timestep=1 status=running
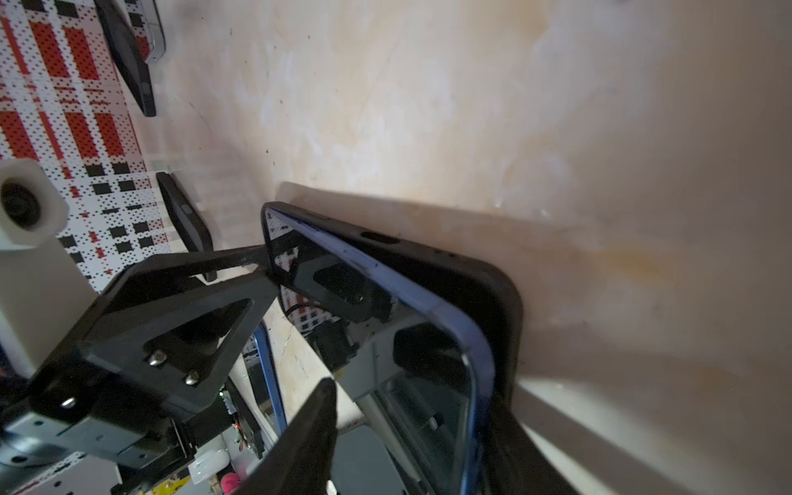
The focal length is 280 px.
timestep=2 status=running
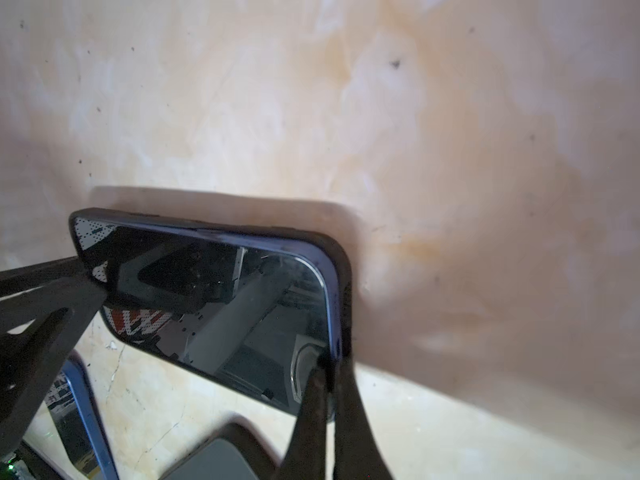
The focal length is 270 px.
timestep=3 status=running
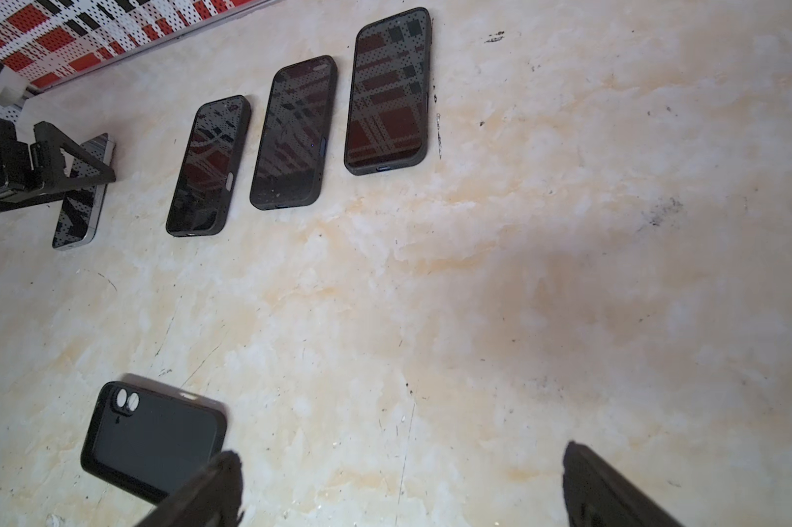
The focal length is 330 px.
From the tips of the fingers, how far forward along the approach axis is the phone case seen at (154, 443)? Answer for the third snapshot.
About 13.8 cm
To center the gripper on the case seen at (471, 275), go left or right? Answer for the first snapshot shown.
Right
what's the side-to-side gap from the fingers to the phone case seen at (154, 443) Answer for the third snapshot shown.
21.1 cm left
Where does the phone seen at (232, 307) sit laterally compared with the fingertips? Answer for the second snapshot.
3.7 cm left
